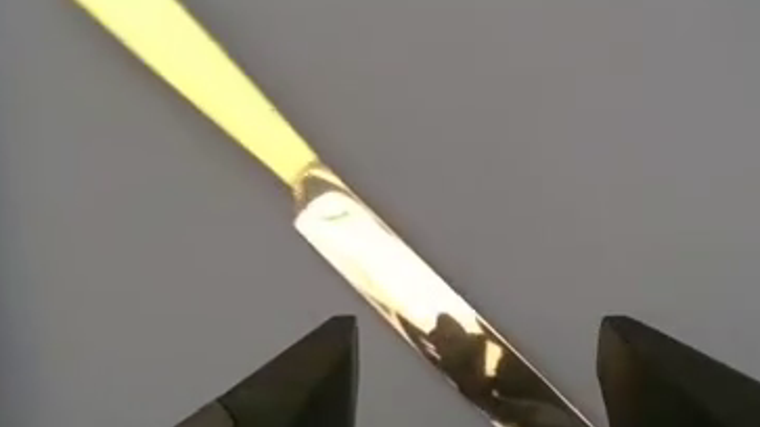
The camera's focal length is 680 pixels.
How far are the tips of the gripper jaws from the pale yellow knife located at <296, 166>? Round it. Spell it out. Eight centimetres
